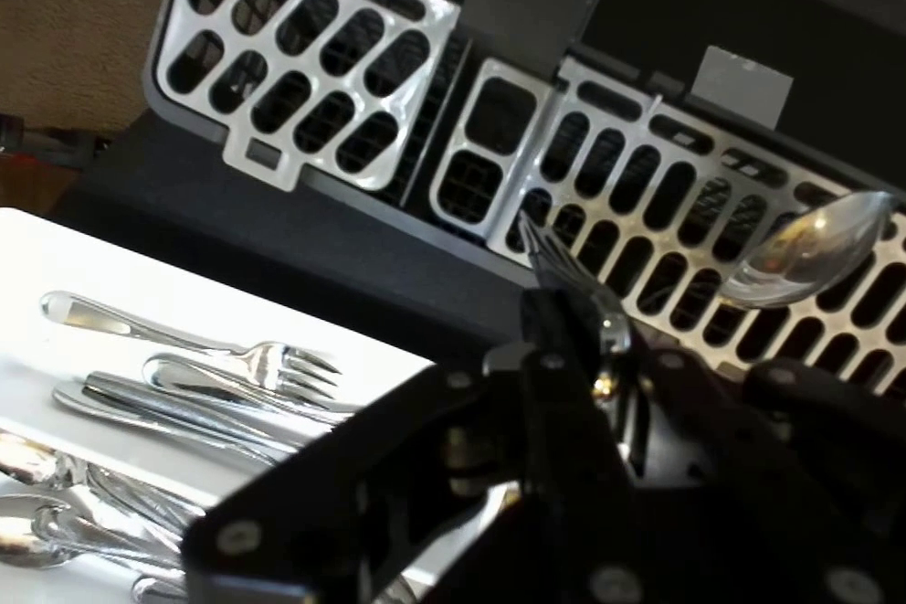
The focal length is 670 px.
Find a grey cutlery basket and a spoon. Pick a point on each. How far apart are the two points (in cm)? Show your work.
Grey cutlery basket: at (306, 82), depth ~ 22.2 cm
Spoon: at (807, 253), depth ~ 17.1 cm
Offset across the image ~ 15.1 cm
Depth offset = 22.2 - 17.1 = 5.1 cm
Total distance = sqrt(offset across the image**2 + depth offset**2) = sqrt(15.1**2 + 5.1**2) = 15.9 cm
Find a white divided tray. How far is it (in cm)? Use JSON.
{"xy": [3, 258], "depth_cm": 32.6}
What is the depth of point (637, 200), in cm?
21.6
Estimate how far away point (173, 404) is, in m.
0.352
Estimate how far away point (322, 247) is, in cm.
35.7
